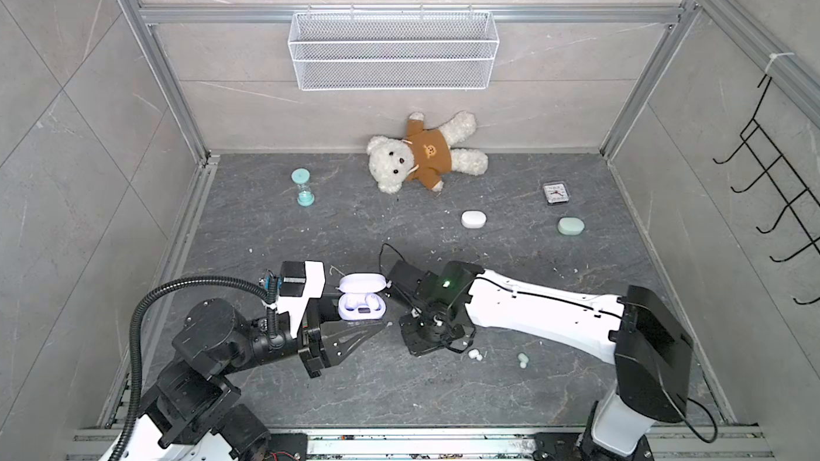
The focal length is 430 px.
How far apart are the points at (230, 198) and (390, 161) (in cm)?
43.4
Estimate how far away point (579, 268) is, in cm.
100.2
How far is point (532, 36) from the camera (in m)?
0.998
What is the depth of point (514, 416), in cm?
79.7
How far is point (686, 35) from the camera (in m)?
0.964
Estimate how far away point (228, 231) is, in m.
1.063
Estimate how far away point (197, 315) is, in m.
0.463
